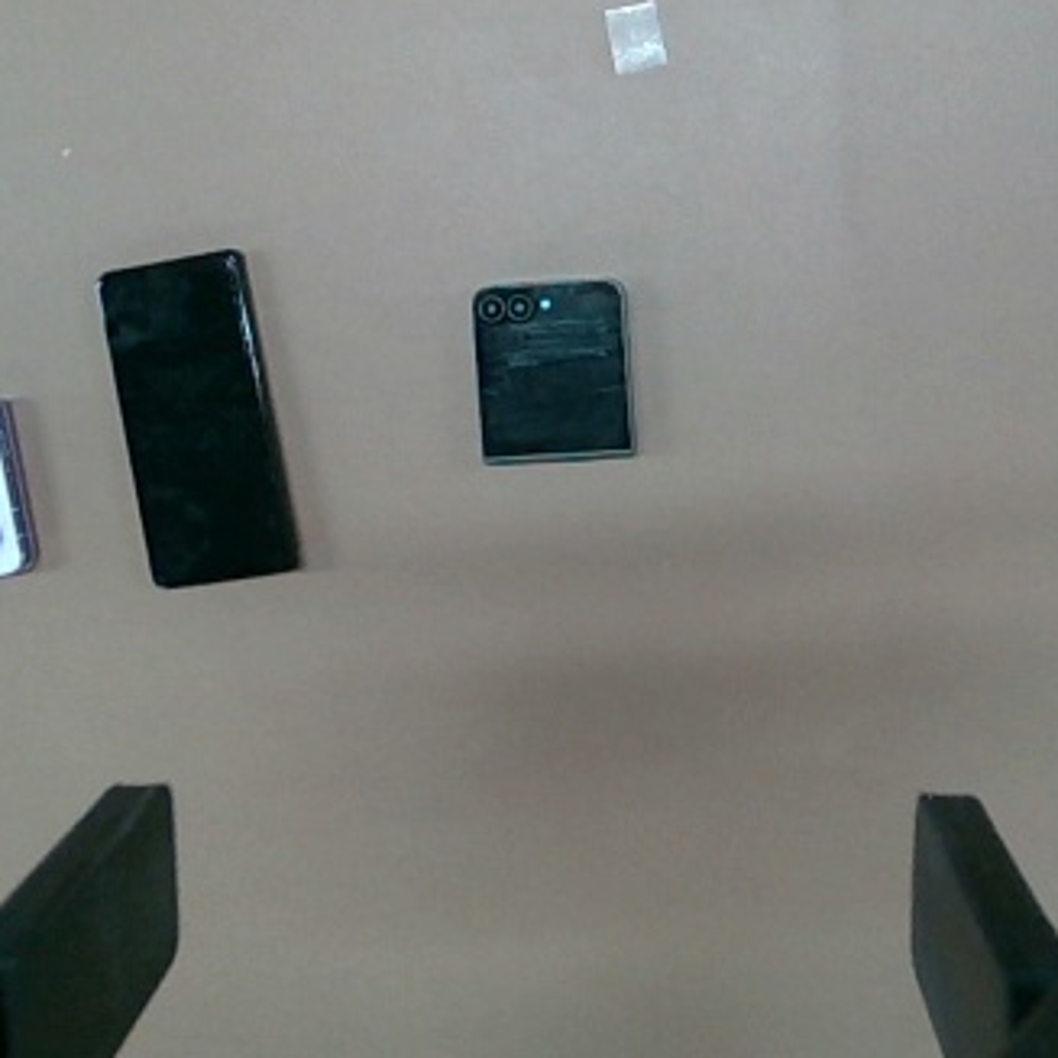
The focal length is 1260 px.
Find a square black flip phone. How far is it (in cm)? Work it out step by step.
Location: (548, 341)
Endpoints: (546, 282), (559, 456)
Size in pixels = √((559 - 546)² + (456 - 282)²) = 174 px
Real size ≈ 8.2 cm
Depth = focal length × real size / size in pixels = 1260 × 8.2 / 174 = 59.4 cm
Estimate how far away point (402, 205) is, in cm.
59.6
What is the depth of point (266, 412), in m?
0.60
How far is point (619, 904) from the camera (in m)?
0.62
